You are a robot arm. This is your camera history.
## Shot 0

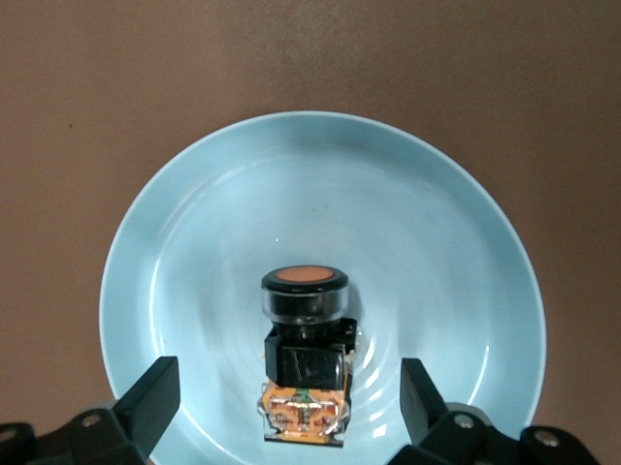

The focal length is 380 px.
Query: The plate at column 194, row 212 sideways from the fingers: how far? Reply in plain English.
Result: 1.7 inches left.
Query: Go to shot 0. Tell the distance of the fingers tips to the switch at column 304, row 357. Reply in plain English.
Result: The gap is 1.0 inches.
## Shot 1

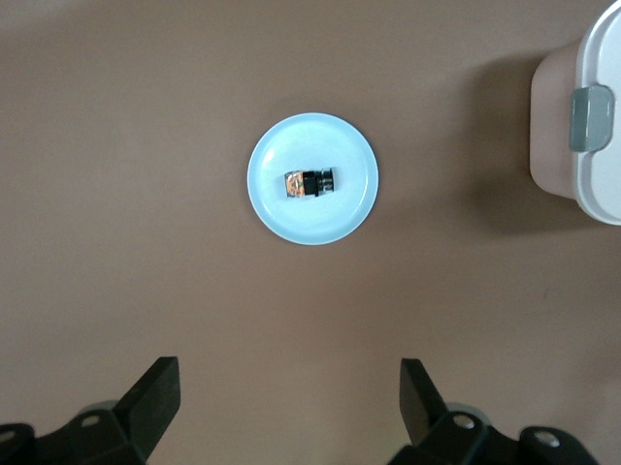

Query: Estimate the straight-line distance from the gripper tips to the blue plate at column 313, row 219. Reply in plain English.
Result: The fingertips are 16.0 inches from the blue plate at column 313, row 219.
